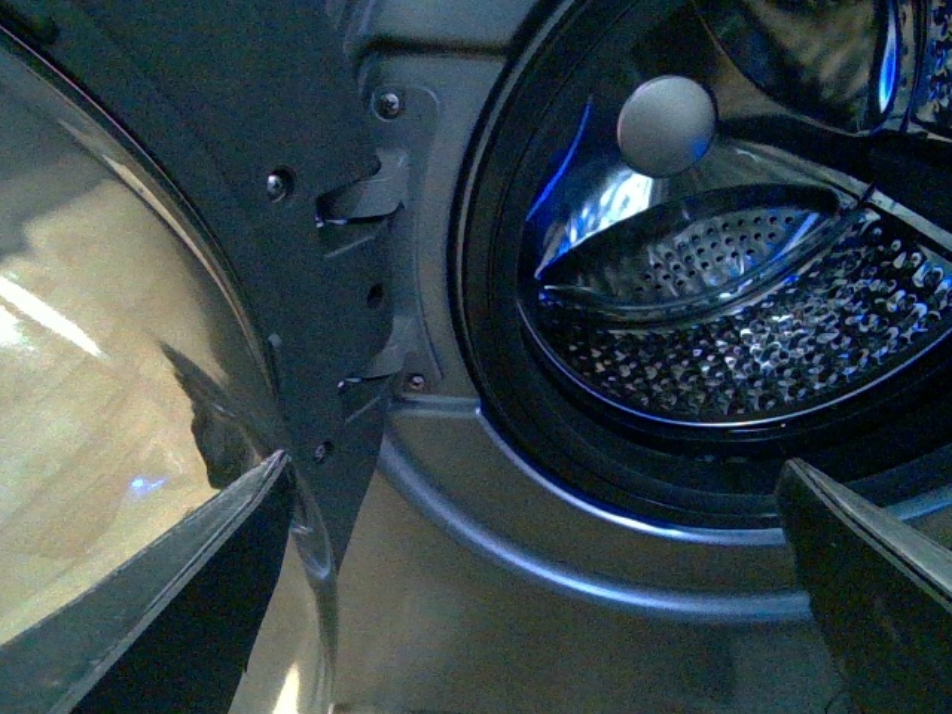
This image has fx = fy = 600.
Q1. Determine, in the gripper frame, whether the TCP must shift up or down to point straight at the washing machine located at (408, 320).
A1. It's down.

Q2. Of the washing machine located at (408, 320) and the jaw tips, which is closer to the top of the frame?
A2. The washing machine located at (408, 320) is closer to the top edge than the jaw tips.

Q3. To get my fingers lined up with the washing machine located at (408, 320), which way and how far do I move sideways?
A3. Probably 47 millimetres to the left.

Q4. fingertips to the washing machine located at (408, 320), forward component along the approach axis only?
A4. Roughly 215 millimetres.

